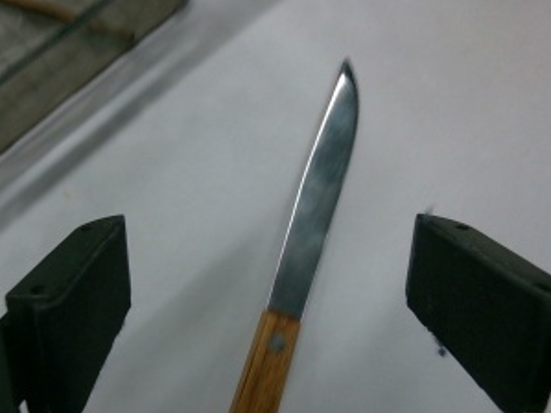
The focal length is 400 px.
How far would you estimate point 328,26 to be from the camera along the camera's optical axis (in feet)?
0.582

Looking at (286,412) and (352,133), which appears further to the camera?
(352,133)

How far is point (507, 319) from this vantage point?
0.238 feet

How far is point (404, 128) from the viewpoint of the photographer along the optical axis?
0.167m

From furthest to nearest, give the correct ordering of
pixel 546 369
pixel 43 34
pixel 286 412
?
pixel 43 34 → pixel 286 412 → pixel 546 369

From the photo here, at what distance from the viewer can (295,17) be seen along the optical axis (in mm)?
178

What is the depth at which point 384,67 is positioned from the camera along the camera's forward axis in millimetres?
174

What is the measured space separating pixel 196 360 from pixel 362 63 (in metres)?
0.136

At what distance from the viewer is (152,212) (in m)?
0.147

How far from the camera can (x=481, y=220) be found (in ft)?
0.521

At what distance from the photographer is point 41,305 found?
0.196 ft

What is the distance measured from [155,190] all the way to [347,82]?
9.0 cm

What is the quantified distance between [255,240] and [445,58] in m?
0.114

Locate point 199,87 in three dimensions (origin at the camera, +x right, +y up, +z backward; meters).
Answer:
(-0.032, 0.049, -0.164)

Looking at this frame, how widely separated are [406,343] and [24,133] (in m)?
0.162

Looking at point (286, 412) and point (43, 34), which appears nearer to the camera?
point (286, 412)

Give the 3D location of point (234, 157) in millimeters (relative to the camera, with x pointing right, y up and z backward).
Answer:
(-16, 19, -157)

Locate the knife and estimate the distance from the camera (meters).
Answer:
(308, 231), 0.150 meters
